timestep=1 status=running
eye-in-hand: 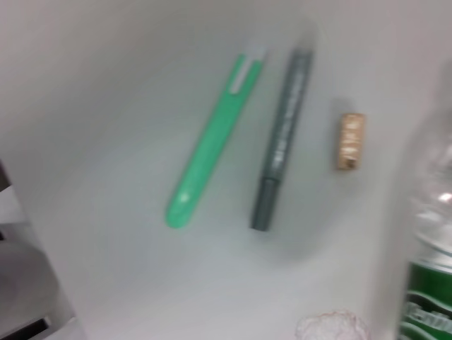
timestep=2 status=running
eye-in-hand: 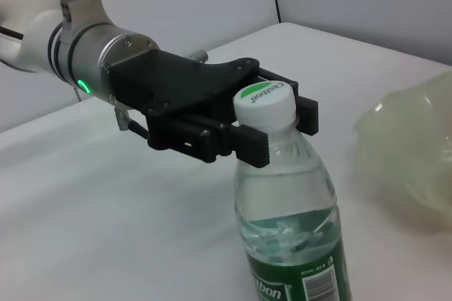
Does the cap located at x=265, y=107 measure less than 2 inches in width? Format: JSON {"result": true}
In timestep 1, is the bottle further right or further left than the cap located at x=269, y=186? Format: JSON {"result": "right"}
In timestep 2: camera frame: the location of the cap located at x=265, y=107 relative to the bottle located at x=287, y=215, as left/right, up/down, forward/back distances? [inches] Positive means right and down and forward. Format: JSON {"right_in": -0.6, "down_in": -2.3, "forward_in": -0.7}
